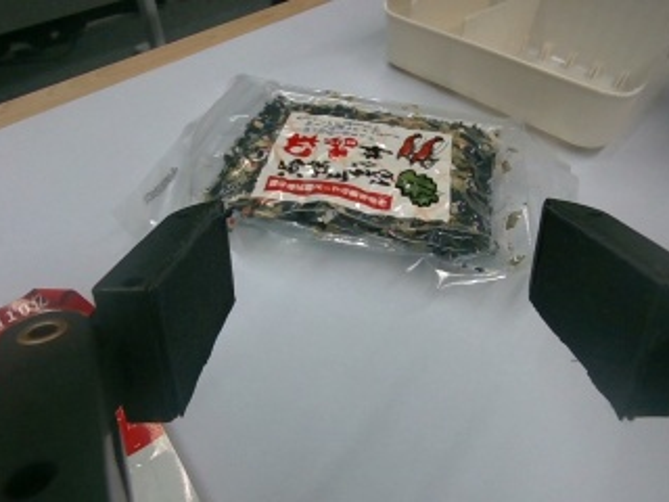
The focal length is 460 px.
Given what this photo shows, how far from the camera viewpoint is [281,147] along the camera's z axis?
0.30 meters

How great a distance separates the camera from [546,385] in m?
0.21

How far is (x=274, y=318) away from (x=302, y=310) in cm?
1.5

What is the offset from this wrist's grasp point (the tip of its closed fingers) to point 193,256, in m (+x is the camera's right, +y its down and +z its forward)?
(-0.037, 0.005, -0.020)

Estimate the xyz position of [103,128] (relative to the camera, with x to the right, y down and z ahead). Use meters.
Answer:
(-0.171, -0.091, 0.343)

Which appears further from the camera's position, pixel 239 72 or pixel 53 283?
pixel 239 72

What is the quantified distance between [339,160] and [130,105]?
18.8 centimetres

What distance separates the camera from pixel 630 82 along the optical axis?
387mm

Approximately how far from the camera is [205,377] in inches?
8.26

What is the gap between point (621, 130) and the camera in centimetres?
32.5

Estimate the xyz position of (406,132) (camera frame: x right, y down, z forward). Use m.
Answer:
(0.052, -0.085, 0.325)

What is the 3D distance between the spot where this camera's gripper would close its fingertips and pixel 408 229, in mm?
150

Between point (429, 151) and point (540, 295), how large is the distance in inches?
8.66

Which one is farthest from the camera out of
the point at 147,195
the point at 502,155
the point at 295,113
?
the point at 295,113

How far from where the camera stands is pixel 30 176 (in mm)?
305

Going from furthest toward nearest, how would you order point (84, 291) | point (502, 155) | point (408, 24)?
point (408, 24)
point (502, 155)
point (84, 291)

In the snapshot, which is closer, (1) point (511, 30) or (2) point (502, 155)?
(2) point (502, 155)

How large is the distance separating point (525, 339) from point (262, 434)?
5.35 inches

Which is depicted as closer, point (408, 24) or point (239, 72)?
point (408, 24)

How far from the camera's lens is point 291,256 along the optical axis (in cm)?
26.1

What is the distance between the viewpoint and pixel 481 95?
0.36 m

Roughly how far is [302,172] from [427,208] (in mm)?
82

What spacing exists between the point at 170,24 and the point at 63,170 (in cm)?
204.9

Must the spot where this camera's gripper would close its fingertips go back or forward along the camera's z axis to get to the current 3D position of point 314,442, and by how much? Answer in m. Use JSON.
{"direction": "forward", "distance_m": 0.083}

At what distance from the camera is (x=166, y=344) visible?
0.08 m

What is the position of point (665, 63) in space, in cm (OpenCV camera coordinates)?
(22.9, -12.9, 30.1)

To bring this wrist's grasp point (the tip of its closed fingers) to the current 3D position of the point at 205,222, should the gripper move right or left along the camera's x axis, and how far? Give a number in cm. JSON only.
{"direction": "left", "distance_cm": 3.7}
